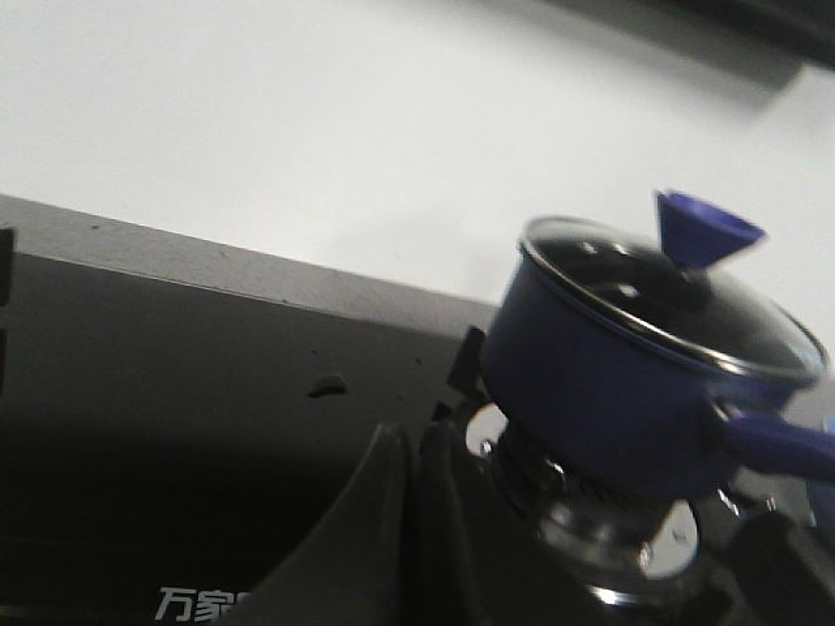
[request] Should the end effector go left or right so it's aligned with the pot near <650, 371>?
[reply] right
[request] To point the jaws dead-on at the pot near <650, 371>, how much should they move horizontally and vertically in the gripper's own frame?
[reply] right by 10.7 centimeters and down by 6.6 centimeters
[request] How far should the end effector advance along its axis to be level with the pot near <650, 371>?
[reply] roughly 16.1 centimeters
